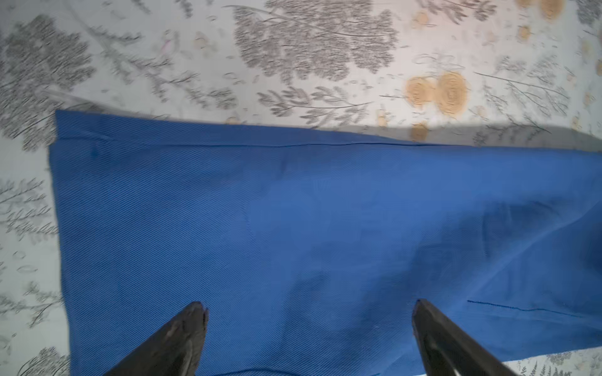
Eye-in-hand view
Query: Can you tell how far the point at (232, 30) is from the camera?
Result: about 180 millimetres
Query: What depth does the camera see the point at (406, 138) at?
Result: about 221 millimetres
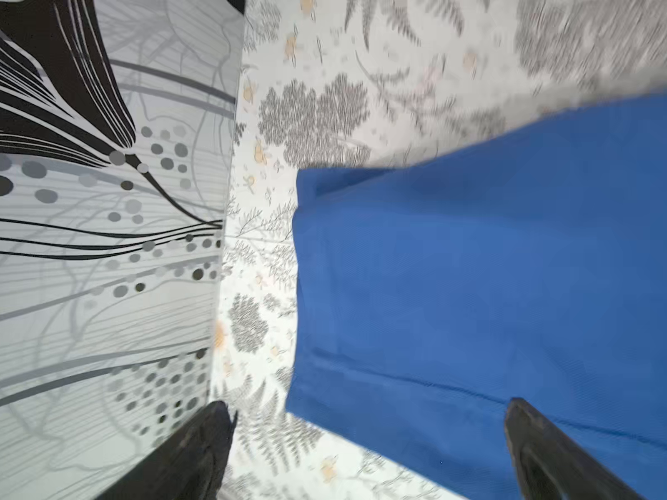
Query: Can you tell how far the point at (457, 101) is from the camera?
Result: about 196 millimetres
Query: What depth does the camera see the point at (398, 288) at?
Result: about 219 millimetres
